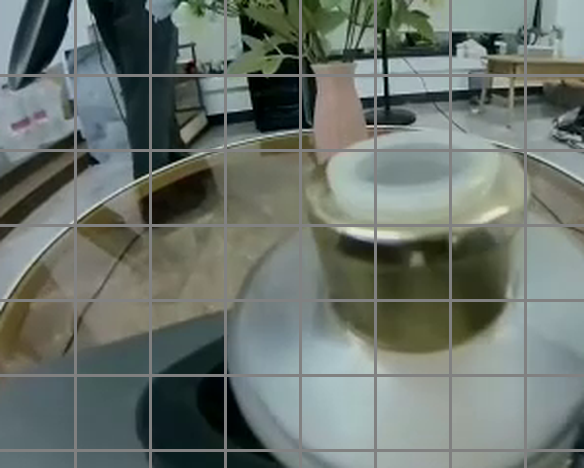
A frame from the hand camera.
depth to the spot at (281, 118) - 6.5 feet.
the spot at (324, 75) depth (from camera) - 0.8 feet.
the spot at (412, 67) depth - 6.5 feet.
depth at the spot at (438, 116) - 6.0 feet.
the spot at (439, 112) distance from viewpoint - 6.2 feet.
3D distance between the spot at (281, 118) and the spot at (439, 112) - 3.9 feet.
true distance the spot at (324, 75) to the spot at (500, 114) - 7.0 feet.
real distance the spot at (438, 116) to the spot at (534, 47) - 3.0 feet.
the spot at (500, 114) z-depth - 5.4 feet.
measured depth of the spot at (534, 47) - 4.3 feet.
